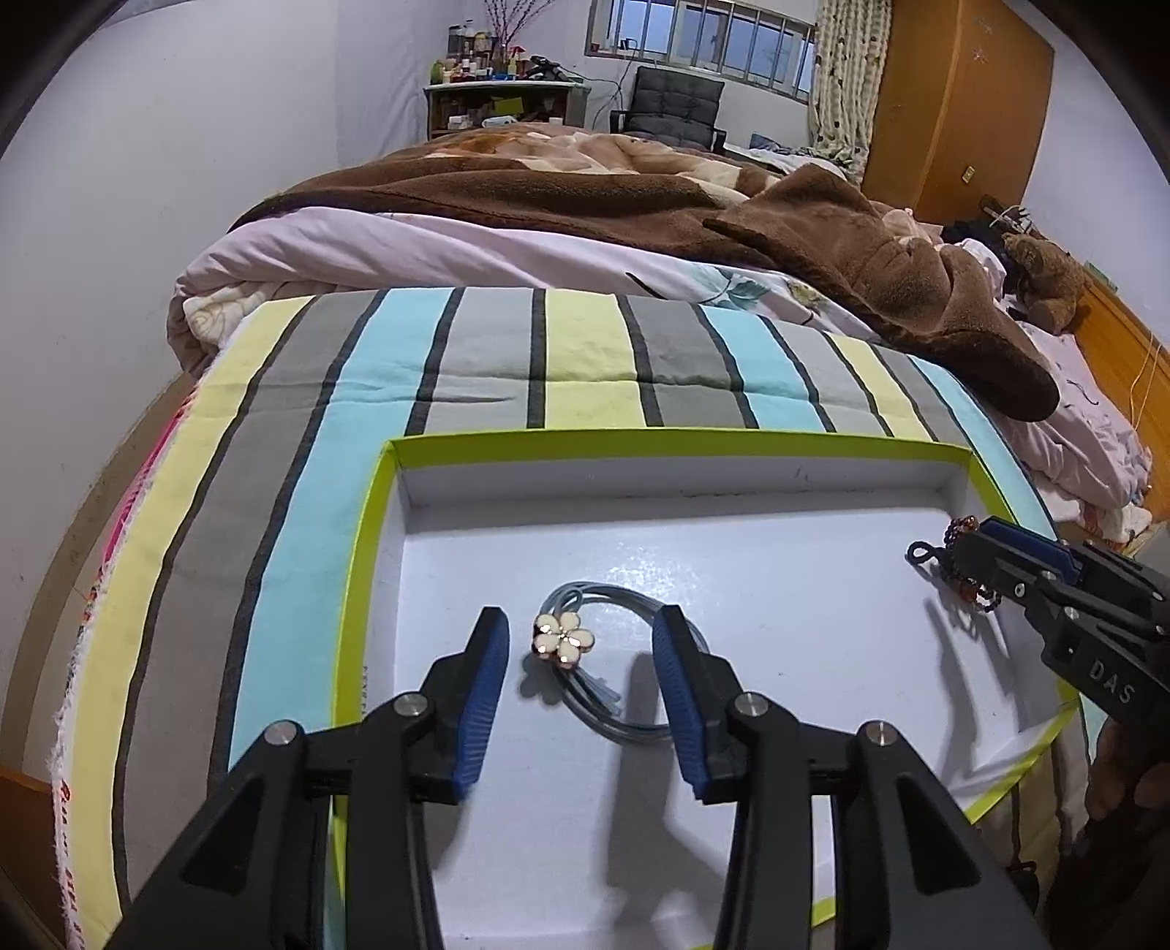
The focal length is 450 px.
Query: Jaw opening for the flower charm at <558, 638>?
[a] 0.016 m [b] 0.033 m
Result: [a]
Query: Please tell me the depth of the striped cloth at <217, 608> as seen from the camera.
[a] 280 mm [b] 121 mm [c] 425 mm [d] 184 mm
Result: [b]
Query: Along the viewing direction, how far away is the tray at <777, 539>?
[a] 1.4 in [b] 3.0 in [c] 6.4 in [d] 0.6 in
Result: [c]
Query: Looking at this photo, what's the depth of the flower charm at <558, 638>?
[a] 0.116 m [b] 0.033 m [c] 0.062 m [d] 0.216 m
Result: [a]
